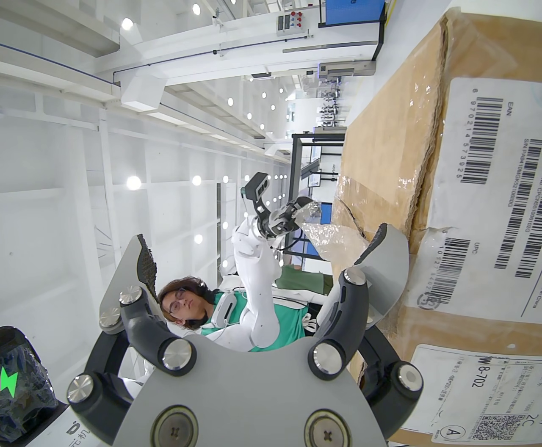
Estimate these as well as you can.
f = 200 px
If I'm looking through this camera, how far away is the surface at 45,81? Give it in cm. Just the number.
241
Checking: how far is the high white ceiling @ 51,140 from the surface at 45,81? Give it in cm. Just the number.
75
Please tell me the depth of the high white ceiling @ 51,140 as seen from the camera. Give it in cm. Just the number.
267
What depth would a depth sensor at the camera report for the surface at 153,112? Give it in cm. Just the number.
352
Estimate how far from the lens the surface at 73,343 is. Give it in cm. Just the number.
297
